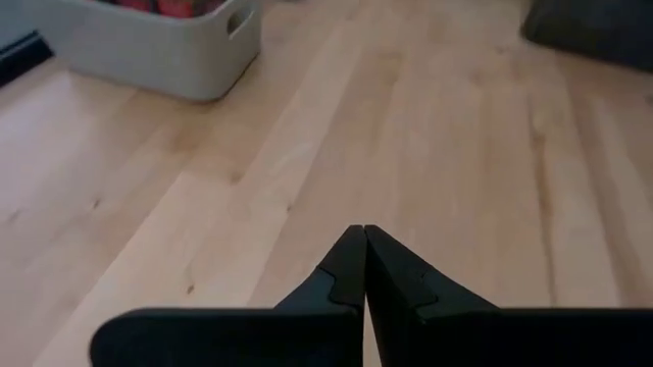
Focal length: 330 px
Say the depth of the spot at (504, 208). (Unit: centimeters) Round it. about 26 cm
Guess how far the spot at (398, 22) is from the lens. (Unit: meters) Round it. about 0.44 m
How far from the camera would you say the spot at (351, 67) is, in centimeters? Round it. about 36 cm
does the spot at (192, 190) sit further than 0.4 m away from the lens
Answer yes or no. no
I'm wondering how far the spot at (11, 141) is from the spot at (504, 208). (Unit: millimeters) about 399 mm
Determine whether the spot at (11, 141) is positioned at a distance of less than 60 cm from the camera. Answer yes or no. yes
